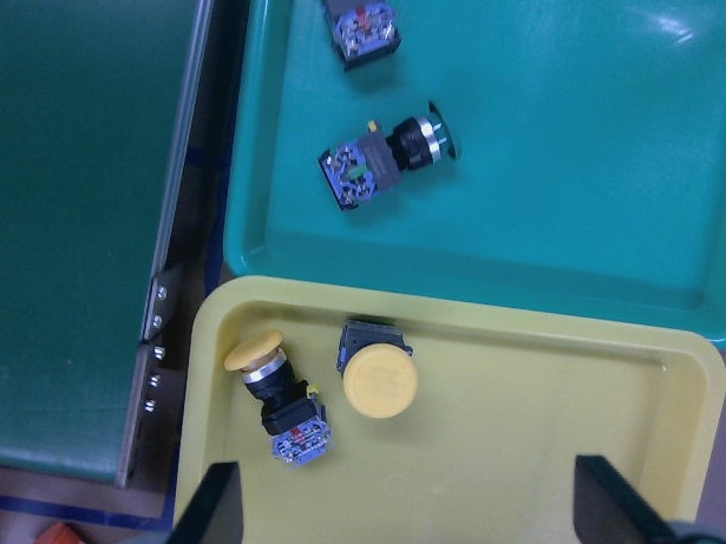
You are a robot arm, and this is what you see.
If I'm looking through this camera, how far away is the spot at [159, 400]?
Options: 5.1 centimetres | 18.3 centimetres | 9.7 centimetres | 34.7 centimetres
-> 34.7 centimetres
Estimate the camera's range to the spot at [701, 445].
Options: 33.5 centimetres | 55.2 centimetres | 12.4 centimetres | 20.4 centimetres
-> 33.5 centimetres
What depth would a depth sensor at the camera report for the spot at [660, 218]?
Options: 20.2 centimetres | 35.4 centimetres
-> 35.4 centimetres
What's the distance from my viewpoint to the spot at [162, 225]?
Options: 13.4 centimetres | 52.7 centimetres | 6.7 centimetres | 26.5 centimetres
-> 26.5 centimetres
